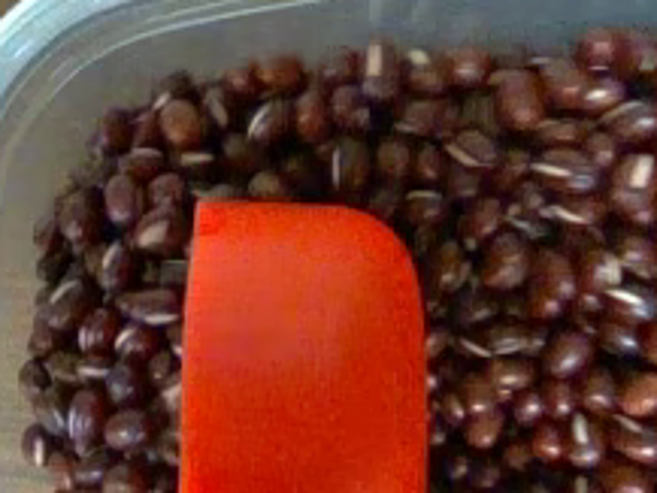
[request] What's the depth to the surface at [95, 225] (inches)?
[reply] About 6.1 inches
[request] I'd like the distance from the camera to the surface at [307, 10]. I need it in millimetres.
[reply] About 141 millimetres
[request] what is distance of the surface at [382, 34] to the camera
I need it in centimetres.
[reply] About 14.7 centimetres
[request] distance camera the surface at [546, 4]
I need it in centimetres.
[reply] About 13.8 centimetres
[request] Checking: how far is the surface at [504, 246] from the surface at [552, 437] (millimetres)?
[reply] About 29 millimetres
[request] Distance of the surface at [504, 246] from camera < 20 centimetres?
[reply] Yes
